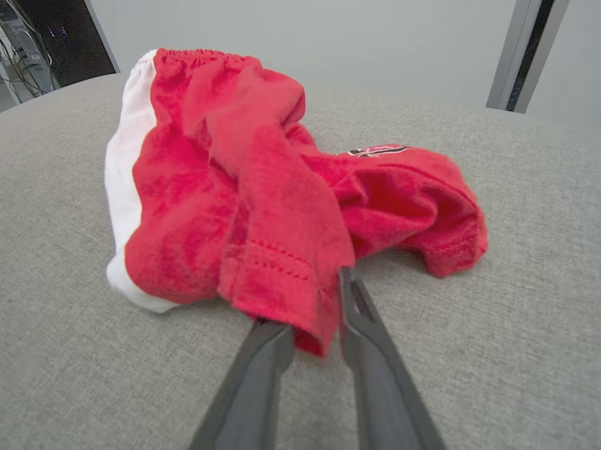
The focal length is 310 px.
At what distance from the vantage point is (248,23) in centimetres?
65.9

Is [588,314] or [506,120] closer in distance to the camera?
[588,314]

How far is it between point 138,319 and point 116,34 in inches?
37.97

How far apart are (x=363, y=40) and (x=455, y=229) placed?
1.858ft

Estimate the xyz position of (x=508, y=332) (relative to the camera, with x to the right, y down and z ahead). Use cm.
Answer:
(8.4, 4.3, 11.7)

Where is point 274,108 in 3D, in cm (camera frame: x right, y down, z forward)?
(-1.1, -5.1, 14.0)

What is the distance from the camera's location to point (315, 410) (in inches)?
4.17

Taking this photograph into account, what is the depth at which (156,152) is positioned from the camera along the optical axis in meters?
0.158

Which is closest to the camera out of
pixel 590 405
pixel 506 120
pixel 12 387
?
pixel 590 405

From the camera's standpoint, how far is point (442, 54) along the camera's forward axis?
0.532 metres

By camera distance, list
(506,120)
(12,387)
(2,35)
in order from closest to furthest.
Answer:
(12,387)
(506,120)
(2,35)

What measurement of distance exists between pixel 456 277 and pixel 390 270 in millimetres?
30

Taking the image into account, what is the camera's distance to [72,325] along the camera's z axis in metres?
0.152

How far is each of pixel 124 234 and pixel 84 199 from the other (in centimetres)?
13.1

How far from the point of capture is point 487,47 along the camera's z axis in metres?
0.497

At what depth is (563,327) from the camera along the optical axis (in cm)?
11.5

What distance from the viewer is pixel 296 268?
8.8cm

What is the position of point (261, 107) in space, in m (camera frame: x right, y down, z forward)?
(-0.017, -0.051, 0.139)

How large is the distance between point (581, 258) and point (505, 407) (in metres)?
0.090

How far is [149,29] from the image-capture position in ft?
2.575

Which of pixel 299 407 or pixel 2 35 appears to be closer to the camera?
pixel 299 407

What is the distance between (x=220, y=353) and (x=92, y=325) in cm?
7.1

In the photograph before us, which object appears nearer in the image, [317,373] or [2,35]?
[317,373]
